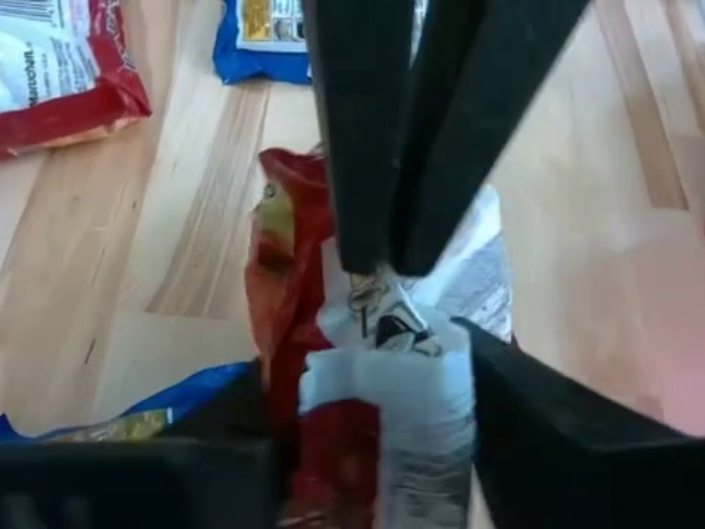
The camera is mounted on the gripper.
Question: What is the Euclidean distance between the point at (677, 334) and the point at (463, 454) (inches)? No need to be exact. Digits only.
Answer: 8

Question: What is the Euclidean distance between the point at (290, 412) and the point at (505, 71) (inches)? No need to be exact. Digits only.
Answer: 2

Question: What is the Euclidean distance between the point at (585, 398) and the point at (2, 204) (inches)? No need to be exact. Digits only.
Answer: 8

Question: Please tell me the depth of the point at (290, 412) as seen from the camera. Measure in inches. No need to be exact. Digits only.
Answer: 3

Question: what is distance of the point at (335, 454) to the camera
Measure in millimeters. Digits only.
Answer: 69

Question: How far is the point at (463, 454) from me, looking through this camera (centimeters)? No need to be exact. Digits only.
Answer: 7

